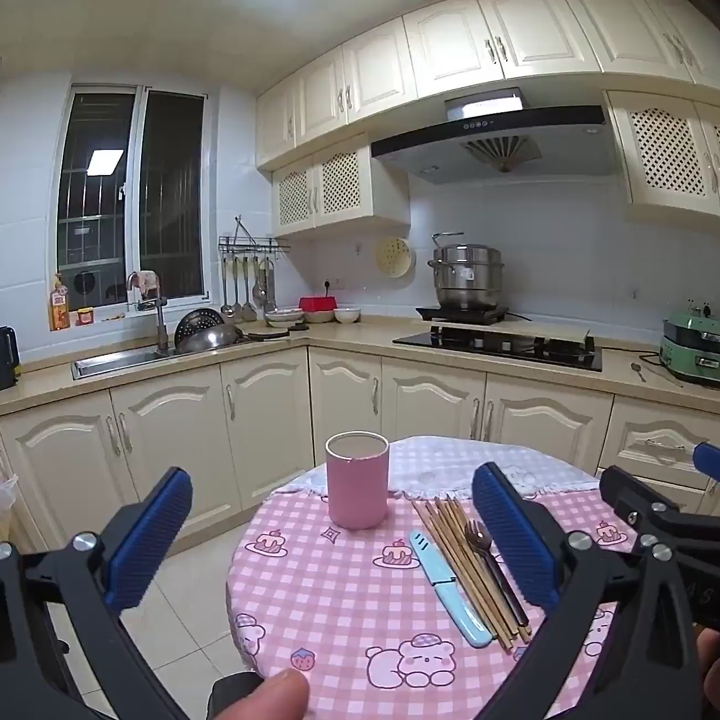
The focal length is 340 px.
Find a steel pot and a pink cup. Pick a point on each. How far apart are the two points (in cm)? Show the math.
Steel pot: pixel (468, 271), depth ≈ 113.7 cm
Pink cup: pixel (356, 503), depth ≈ 40.4 cm
Offset across the image ≈ 70.2 cm
Depth offset = 113.7 − 40.4 = 73.3 cm
Distance = √(offset across the image² + depth offset²) = √(70.2² + 73.3²) = 101.5 cm
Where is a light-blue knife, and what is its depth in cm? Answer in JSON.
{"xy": [440, 575], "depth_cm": 31.6}
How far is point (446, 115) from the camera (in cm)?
100.0
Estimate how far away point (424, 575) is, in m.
0.322
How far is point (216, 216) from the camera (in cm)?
167.2
